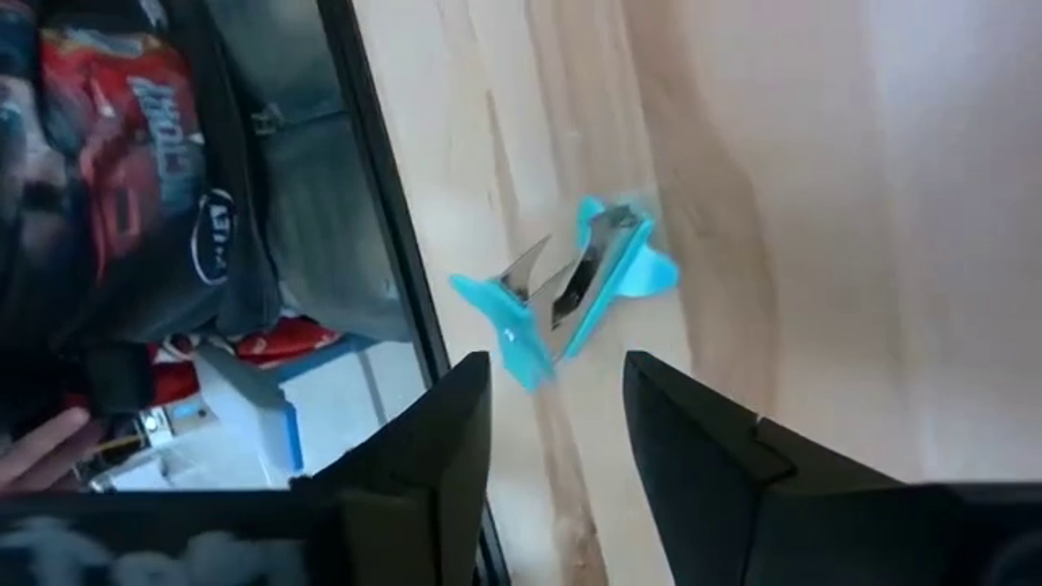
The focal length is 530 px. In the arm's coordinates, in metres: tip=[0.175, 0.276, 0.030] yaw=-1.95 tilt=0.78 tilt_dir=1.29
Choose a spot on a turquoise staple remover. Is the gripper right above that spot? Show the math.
Turquoise staple remover: pixel (562, 293)
Where the gripper would land: (675, 317)
Error right in the image: about -0.022 m
Error up in the image: about 0.005 m
Image right, in the arm's axes = (cos(yaw), sin(yaw)) = (cos(-1.95), sin(-1.95)) = (-0.370, -0.929)
Image up, in the arm's axes = (-sin(yaw), cos(yaw)) = (0.929, -0.370)
Move = error right * image right + error up * image up = -0.022 * (-0.370, -0.929) + 0.005 * (0.929, -0.370) = (0.013, 0.019) m
Target = tip + move = (0.175, 0.276) + (0.013, 0.019) = (0.188, 0.295) m
Length of the move = sqrt(0.013^2 + 0.019^2) = 0.023 m
Lined up (within 0.02 m)? 0.023 >= 0.02, so no
